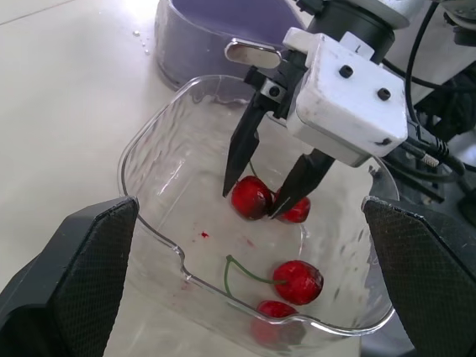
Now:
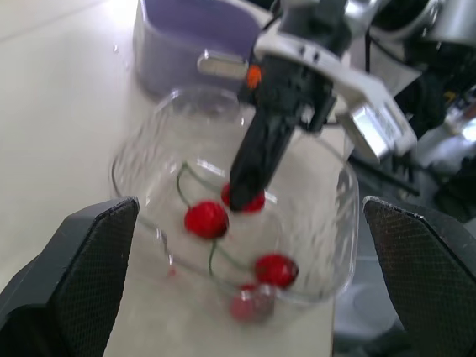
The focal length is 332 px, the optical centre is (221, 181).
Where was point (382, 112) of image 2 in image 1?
moved
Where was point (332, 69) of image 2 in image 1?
moved
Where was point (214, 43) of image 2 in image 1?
[241, 30]
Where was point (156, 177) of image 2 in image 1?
[171, 174]
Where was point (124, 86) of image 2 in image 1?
[143, 72]
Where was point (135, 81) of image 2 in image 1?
[156, 69]
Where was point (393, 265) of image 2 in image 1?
on the gripper
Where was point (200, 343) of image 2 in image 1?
out of view
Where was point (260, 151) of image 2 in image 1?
moved
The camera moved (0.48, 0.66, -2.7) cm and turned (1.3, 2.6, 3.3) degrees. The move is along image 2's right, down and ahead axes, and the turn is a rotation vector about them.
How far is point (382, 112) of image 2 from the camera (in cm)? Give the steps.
Same point in image 1: it moved, so can't triangulate
Depth by eye ~ 19.9 cm
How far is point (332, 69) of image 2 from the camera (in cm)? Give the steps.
Same point in image 1: it moved, so can't triangulate
Depth by eye ~ 19.5 cm
